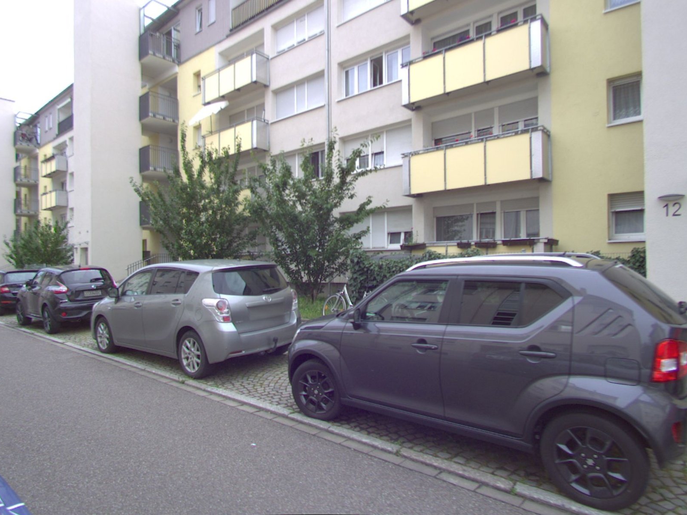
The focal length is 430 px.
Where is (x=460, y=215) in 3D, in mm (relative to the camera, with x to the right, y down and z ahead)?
(3749, -1324, 14089)

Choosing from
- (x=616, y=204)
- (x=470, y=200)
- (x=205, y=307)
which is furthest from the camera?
(x=470, y=200)

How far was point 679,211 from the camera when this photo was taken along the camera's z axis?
6.70 metres

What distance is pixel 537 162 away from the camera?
1098 centimetres

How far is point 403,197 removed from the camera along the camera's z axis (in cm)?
1422

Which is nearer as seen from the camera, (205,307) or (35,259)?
(205,307)

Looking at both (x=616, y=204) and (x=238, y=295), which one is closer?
(x=238, y=295)

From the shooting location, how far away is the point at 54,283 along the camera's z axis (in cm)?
987

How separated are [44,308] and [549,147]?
13090 millimetres

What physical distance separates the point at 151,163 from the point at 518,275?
83.5 ft

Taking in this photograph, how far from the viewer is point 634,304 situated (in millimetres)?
2784

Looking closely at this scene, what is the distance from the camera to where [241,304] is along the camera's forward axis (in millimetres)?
5778

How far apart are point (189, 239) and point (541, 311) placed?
13428mm

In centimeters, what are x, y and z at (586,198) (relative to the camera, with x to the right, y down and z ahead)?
(604, -143, 1103)

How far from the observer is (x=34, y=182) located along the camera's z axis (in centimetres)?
3758

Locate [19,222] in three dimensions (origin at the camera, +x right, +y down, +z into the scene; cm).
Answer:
(-3244, -336, 4119)

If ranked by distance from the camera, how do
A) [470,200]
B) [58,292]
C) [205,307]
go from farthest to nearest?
1. [470,200]
2. [58,292]
3. [205,307]

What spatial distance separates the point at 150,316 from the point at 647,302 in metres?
6.06

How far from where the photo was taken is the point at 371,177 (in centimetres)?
1498

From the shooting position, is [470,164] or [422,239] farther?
[422,239]

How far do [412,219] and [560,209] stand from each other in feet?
14.5

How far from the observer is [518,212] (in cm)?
1290

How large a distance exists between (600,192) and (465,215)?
13.0 ft
